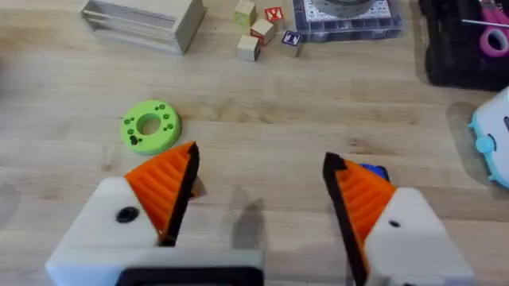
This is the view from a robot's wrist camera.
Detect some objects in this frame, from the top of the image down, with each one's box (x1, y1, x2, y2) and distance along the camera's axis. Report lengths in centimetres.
wooden letter block: [235, 0, 257, 27]; 51.8 cm
clear plastic organizer box: [293, 0, 403, 42]; 49.9 cm
black plastic case: [419, 0, 509, 91]; 43.6 cm
wooden box: [80, 0, 205, 55]; 50.2 cm
wooden letter block: [264, 6, 285, 30]; 51.3 cm
wooden letter block: [251, 19, 276, 46]; 50.1 cm
wooden letter block: [282, 31, 301, 57]; 49.1 cm
wooden letter block: [237, 35, 260, 61]; 48.6 cm
green plastic ring: [121, 100, 181, 155]; 44.0 cm
blue plastic object: [360, 164, 390, 182]; 39.5 cm

